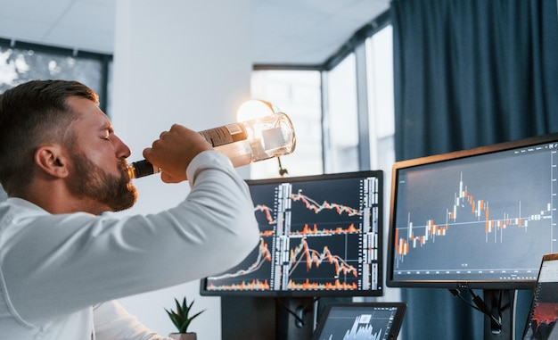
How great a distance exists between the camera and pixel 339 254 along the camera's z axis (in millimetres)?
1680

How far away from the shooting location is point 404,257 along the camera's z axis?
1.57 meters

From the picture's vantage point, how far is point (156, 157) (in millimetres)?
983

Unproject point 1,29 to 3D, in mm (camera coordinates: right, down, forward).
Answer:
(-1733, -873, 3758)

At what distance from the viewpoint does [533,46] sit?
97.2 inches

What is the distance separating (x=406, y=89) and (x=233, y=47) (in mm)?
1016

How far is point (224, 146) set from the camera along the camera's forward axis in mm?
1354

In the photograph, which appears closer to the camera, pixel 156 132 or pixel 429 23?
pixel 156 132

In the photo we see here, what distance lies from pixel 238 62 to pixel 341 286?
1.41 metres

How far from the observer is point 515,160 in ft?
4.58

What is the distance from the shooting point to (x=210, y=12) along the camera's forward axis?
2744 millimetres

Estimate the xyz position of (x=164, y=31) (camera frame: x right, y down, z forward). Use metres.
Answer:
(-0.50, -0.61, 2.64)

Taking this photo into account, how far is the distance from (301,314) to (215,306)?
0.84 metres

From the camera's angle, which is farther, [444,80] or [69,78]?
[69,78]

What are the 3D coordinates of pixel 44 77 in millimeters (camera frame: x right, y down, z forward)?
(-1514, -597, 3881)

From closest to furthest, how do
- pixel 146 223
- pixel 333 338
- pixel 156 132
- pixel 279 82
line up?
pixel 146 223
pixel 333 338
pixel 156 132
pixel 279 82

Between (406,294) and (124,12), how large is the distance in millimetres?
1933

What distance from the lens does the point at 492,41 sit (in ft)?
9.00

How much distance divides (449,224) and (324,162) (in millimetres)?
3075

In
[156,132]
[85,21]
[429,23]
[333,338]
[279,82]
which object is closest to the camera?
[333,338]

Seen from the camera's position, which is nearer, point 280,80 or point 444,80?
point 444,80

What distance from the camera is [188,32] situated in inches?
106

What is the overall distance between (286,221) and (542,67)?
1354 millimetres
